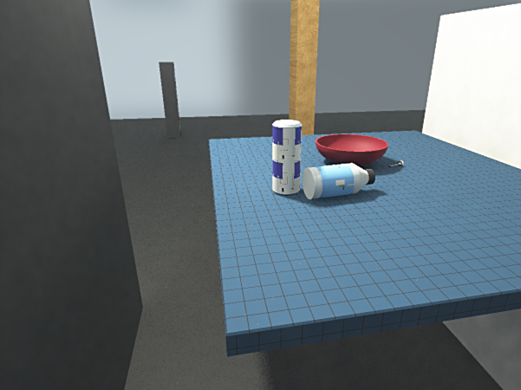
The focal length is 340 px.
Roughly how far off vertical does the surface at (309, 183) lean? approximately 0 deg
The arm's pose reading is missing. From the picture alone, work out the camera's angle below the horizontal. approximately 23 deg
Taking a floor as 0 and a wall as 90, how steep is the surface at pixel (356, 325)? approximately 90 deg
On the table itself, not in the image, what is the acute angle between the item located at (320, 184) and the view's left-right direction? approximately 15 deg
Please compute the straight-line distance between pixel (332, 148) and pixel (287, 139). approximately 19 centimetres
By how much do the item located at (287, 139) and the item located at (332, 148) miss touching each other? approximately 13 centimetres
